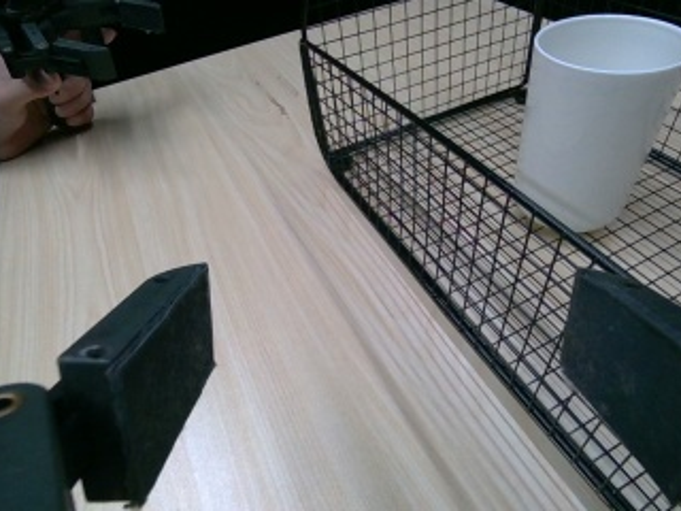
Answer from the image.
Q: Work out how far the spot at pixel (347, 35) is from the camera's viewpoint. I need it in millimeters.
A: 555 millimeters
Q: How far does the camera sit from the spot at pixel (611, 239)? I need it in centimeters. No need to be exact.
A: 28 centimeters
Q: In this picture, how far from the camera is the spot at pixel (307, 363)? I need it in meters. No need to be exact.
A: 0.25 meters
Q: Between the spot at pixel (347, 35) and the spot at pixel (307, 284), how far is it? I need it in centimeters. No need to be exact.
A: 39 centimeters
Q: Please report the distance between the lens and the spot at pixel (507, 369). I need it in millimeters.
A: 224 millimeters
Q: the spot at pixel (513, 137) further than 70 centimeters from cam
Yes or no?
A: no
